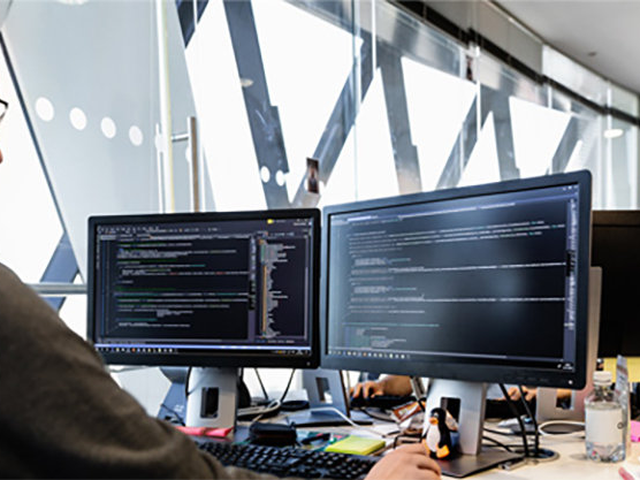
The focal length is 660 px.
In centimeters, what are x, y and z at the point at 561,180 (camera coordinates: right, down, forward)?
(42, -10, 116)

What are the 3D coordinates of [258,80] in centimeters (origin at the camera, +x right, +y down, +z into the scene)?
(-32, -84, 341)

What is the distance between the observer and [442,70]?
4.89 m

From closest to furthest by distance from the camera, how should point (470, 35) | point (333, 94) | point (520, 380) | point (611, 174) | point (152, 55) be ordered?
point (520, 380) < point (152, 55) < point (333, 94) < point (470, 35) < point (611, 174)

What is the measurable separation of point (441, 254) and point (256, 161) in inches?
86.7

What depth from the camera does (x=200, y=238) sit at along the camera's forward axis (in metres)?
1.51

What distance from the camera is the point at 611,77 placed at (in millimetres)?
7567

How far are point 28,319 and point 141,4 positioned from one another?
2437mm

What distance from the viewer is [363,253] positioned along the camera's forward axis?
1.43 m

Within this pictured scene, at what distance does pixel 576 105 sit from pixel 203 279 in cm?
642

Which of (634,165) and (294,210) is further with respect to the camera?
(634,165)

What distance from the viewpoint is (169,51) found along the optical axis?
2829 mm

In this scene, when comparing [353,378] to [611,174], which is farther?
[611,174]

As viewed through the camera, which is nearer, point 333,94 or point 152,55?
point 152,55

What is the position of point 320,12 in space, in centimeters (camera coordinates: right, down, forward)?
(0, -133, 384)

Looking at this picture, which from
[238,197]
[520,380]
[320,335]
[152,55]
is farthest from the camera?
[238,197]

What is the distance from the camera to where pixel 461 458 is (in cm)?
123

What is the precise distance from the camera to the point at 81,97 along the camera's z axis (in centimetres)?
243

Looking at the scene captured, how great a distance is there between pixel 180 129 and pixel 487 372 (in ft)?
6.66

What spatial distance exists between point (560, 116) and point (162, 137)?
16.5ft

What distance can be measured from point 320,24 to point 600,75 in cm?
475

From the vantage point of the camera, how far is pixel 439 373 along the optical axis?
50.2 inches

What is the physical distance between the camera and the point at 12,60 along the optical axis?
2202 millimetres
